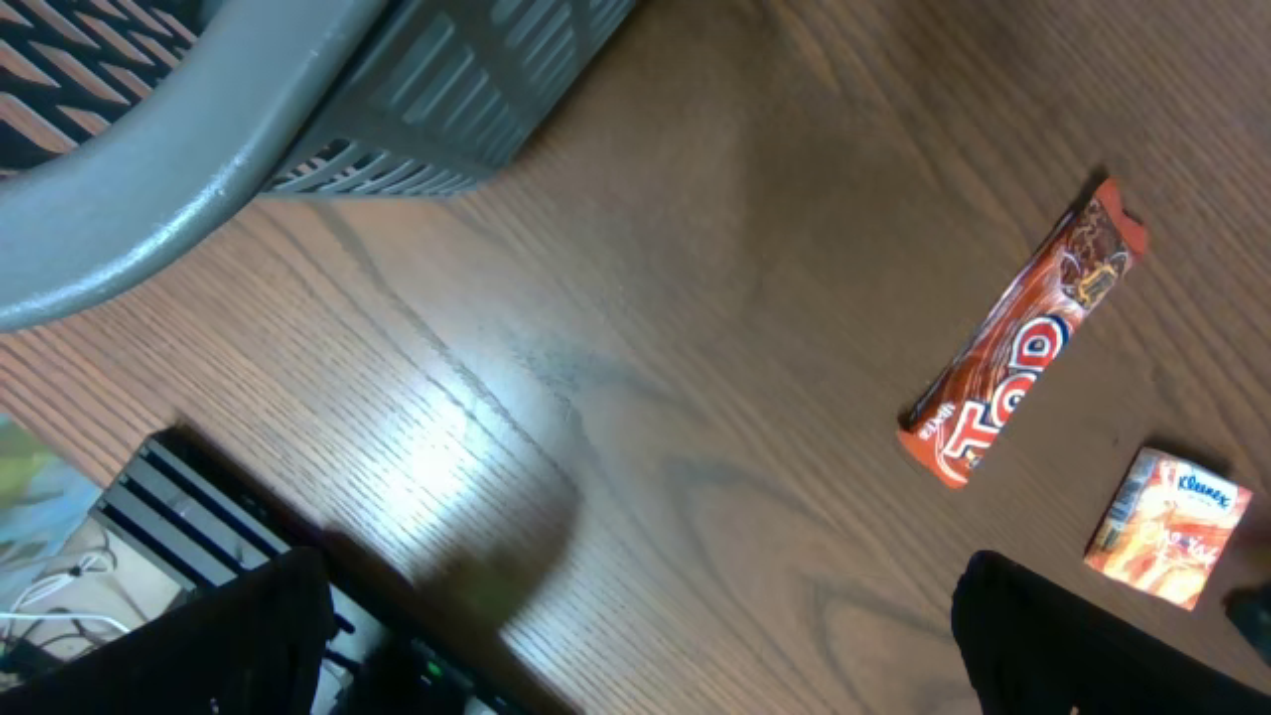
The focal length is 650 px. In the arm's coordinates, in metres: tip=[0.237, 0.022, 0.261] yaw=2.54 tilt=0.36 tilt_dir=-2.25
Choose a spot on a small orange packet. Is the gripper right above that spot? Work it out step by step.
Small orange packet: pixel (1176, 513)
Spot straight below the gripper: (626, 369)
Gap right in the image ≈ 0.304 m
Gap up in the image ≈ -0.075 m
Image right, in the arm's axes = (cos(yaw), sin(yaw)) = (cos(2.54), sin(2.54)) = (-0.824, 0.566)
Image up, in the arm's axes = (-sin(yaw), cos(yaw)) = (-0.566, -0.824)
Move = gap right × image right + gap up × image up = 0.304 × (-0.824, 0.566) + (-0.075) × (-0.566, -0.824) = (-0.208, 0.234) m
New position = tip + move = (0.237, 0.022) + (-0.208, 0.234) = (0.029, 0.256) m
Length of the move = √((-0.208)² + 0.234²) = 0.313 m
Lined up (within 0.02 m)? 0.313 ≥ 0.02, so no
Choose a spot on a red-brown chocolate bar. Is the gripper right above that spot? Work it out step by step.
Red-brown chocolate bar: pixel (1093, 249)
Spot straight below the gripper: (626, 369)
Gap right in the image ≈ 0.255 m
Gap up in the image ≈ 0.071 m
Image right, in the arm's axes = (cos(yaw), sin(yaw)) = (cos(2.54), sin(2.54)) = (-0.824, 0.566)
Image up, in the arm's axes = (-sin(yaw), cos(yaw)) = (-0.566, -0.824)
Move = gap right × image right + gap up × image up = 0.255 × (-0.824, 0.566) + 0.071 × (-0.566, -0.824) = (-0.250, 0.086) m
New position = tip + move = (0.237, 0.022) + (-0.250, 0.086) = (-0.013, 0.108) m
Length of the move = √((-0.250)² + 0.086²) = 0.264 m
Lined up (within 0.02 m)? 0.264 ≥ 0.02, so no
